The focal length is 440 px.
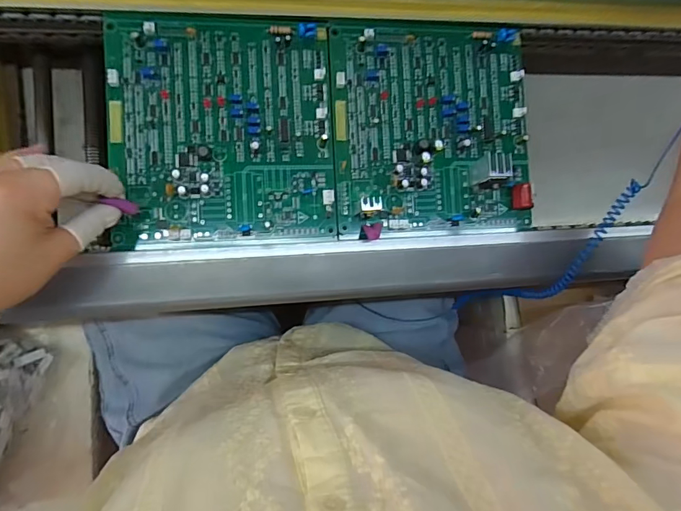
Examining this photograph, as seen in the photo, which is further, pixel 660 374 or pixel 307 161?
pixel 307 161

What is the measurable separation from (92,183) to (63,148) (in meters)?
0.20

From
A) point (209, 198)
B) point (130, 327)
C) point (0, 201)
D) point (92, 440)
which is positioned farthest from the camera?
point (92, 440)

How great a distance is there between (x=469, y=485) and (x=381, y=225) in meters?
0.21

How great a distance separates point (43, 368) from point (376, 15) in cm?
53.7

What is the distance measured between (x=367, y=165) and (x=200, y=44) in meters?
0.17

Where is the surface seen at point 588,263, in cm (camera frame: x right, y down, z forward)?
(24.9, 0.8, 43.9)

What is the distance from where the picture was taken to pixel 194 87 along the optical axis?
361 mm

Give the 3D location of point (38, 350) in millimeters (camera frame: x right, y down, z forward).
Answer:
(-360, 113, 523)

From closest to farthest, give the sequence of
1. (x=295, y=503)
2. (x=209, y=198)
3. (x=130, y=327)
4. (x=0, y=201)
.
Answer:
(x=295, y=503)
(x=0, y=201)
(x=209, y=198)
(x=130, y=327)

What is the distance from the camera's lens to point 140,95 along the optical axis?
13.97 inches

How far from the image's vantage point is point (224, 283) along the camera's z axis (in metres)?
0.36

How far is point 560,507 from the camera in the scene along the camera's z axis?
0.692 feet

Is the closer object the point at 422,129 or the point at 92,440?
the point at 422,129

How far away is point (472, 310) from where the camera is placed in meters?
0.72

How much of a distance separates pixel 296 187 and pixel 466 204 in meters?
0.15

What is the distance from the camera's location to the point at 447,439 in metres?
0.25

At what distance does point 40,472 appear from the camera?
52.2cm

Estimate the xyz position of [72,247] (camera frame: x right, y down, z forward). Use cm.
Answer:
(-17.6, -0.6, 28.7)

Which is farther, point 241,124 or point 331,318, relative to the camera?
point 331,318

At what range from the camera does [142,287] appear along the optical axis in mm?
347

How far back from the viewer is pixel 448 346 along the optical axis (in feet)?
1.82

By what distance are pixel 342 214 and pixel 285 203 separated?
49 millimetres
